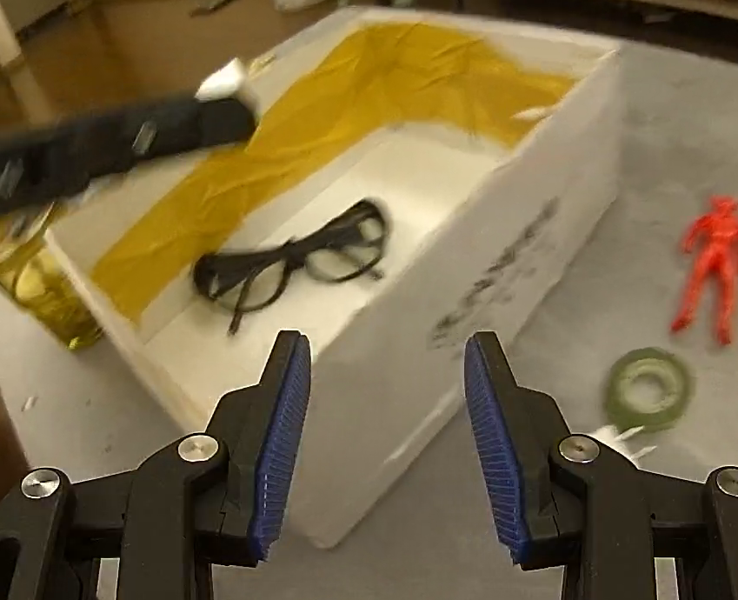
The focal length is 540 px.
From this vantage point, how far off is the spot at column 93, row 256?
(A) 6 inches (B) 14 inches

B

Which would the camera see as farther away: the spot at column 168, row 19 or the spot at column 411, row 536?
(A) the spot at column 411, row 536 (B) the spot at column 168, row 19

B

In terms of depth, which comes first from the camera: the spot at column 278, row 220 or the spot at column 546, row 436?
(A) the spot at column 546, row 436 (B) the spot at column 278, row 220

A

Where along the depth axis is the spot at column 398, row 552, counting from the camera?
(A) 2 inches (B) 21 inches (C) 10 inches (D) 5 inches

C

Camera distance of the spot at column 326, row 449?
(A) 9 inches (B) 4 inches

A

